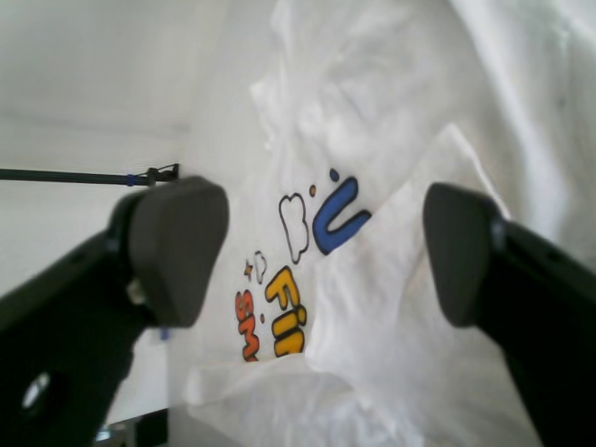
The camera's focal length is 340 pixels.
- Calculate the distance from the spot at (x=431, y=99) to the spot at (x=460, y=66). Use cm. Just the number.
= 2
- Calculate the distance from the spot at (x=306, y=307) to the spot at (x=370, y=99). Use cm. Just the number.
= 18
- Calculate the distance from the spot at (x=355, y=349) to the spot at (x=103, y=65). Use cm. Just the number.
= 96
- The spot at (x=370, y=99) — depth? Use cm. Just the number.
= 23
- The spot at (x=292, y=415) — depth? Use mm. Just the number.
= 323
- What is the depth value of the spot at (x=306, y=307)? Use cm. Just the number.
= 31
